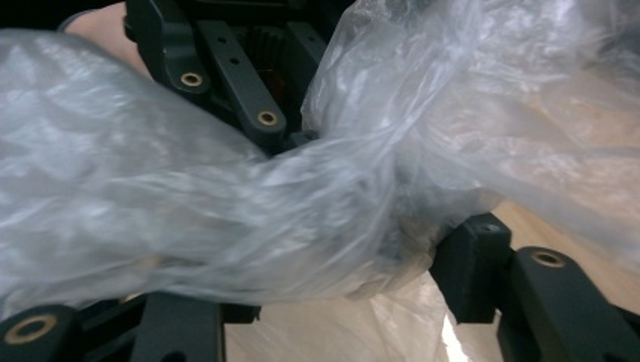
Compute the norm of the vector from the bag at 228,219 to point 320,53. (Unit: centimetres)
5.7
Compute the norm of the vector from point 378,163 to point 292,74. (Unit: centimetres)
5.0
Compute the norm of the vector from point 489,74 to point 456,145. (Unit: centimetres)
2.5
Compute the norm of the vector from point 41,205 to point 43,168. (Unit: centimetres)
0.8
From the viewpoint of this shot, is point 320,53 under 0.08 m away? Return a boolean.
False
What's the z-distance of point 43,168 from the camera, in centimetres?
6.8
